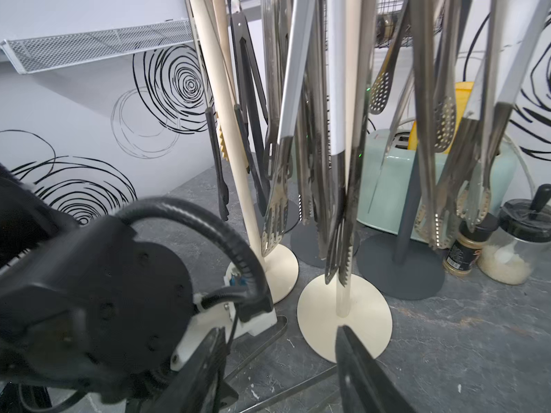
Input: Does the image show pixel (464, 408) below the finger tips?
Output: yes
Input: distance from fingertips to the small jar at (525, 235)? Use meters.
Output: 0.393
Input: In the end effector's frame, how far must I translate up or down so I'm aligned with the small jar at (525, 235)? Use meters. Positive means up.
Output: -0.085
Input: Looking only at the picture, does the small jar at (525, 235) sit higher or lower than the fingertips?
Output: higher
